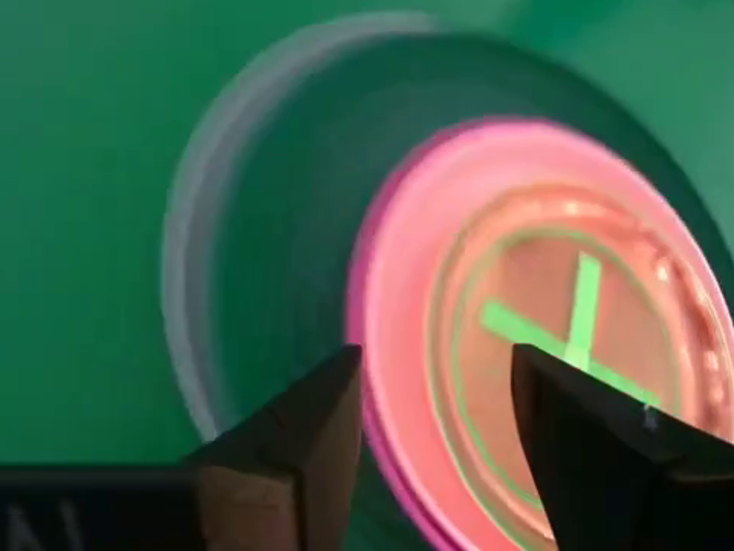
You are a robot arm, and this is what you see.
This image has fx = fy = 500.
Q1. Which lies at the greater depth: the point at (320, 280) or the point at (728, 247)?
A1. the point at (728, 247)

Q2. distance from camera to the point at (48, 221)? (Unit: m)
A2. 0.175 meters

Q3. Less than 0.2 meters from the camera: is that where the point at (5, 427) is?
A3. yes

